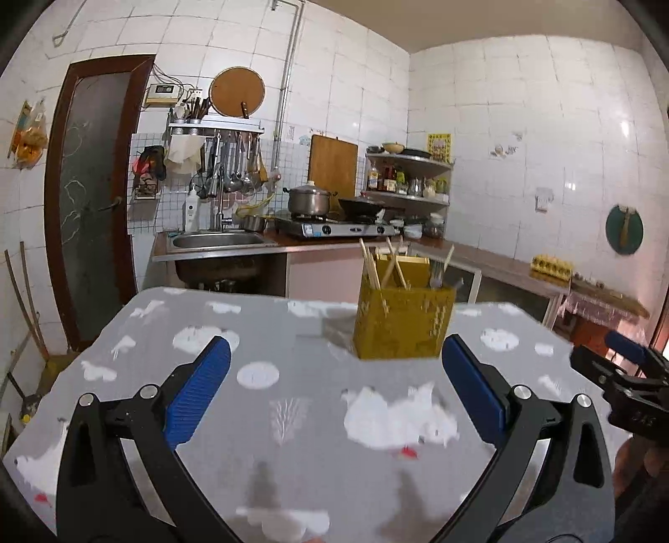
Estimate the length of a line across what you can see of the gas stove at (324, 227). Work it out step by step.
True size ≈ 79.7 cm
Edges: (275, 224), (398, 233)
Size in the image = √((398 - 275)² + (233 - 224)²) = 123 px
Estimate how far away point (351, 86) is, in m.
1.710
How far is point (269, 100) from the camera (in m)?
1.397
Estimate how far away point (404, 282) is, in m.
0.415
